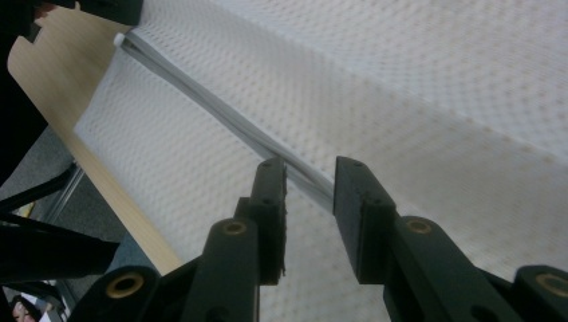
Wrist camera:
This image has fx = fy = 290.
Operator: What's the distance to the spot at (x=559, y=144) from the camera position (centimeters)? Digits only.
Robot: 12.2
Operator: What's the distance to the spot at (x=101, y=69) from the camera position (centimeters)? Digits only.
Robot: 25.2
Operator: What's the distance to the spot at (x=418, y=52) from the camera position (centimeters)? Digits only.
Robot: 15.2
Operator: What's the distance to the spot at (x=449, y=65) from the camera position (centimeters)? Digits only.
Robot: 14.5
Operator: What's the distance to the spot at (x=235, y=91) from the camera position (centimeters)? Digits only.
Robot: 19.1
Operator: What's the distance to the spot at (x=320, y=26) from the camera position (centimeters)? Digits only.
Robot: 17.7
